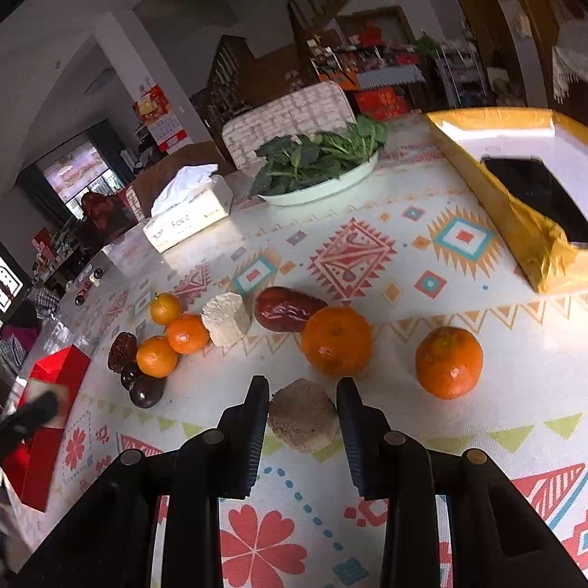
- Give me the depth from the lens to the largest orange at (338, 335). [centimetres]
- 13.4 centimetres
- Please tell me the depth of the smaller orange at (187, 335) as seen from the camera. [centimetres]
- 20.0 centimetres
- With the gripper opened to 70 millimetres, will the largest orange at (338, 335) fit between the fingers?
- yes
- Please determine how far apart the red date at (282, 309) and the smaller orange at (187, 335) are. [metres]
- 0.083 metres
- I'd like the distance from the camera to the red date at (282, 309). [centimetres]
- 17.0 centimetres
